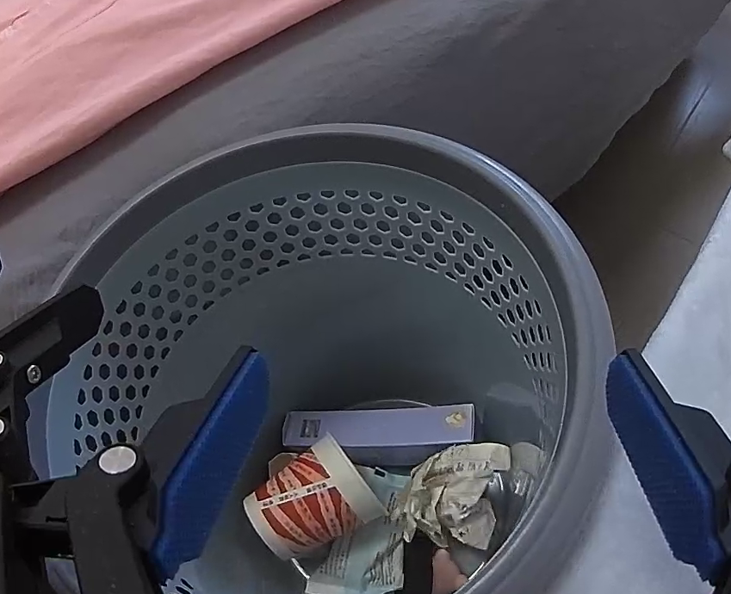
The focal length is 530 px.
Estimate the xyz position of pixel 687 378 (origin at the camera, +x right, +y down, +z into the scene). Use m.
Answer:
(0.117, 0.034, 0.168)

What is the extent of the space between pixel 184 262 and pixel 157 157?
6.5 cm

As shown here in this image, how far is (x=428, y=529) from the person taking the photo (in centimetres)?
34.2

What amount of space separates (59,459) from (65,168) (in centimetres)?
17.7

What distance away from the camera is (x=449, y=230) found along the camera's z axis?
10.66 inches

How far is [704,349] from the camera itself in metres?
0.17

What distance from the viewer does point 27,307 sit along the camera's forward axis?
0.26 meters

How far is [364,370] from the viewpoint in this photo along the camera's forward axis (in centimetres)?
40.6

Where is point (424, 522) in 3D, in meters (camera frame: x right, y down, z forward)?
(0.036, 0.158, 0.341)

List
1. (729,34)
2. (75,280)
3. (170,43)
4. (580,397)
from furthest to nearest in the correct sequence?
(729,34) > (170,43) > (75,280) > (580,397)

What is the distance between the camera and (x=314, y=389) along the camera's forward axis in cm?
41.8

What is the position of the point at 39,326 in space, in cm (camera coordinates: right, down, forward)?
(-9.6, 1.2, 13.3)

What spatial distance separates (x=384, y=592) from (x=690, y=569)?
255 mm

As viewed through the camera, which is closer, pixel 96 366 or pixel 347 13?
pixel 96 366

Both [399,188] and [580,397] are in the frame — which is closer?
[580,397]

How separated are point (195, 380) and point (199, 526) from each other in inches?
10.38

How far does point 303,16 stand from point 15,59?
0.796 feet

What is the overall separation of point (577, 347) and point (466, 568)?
239 mm

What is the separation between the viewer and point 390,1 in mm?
340

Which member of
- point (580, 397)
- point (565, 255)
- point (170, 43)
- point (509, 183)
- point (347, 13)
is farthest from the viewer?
point (347, 13)

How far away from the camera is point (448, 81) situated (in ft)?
1.17

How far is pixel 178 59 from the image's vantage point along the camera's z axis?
0.30 m

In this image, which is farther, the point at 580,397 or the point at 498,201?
the point at 498,201
